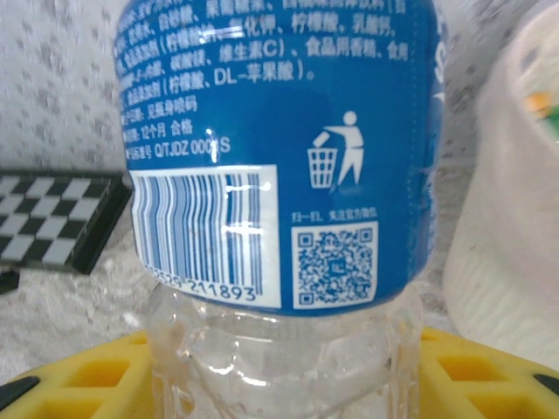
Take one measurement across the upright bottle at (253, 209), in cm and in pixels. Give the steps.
Actual span: about 6.2 cm
Edge pixels: (132, 209), (432, 209)
Span in the image = 432 - 132 = 300 px
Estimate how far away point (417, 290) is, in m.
0.44
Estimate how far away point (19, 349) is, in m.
0.48
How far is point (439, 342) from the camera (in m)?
0.07
